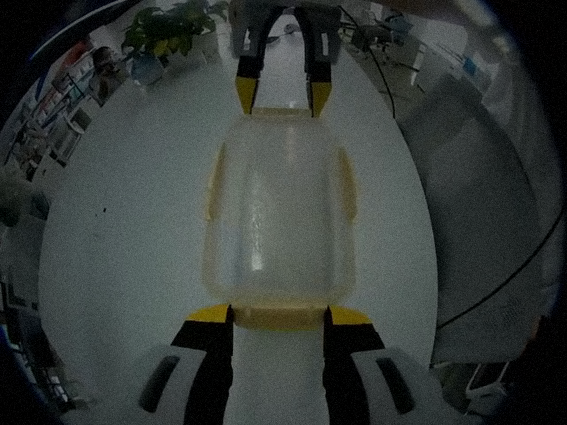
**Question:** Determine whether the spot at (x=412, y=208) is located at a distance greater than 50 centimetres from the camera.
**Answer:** no

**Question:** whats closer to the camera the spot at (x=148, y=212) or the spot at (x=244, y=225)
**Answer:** the spot at (x=244, y=225)

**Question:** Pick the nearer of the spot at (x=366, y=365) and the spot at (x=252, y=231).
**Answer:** the spot at (x=366, y=365)

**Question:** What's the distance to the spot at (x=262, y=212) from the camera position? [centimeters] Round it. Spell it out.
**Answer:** nineteen centimetres

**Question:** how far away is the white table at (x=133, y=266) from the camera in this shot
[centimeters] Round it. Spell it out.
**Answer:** twenty-two centimetres

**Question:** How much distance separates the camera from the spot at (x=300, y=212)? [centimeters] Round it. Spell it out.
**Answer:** twenty centimetres

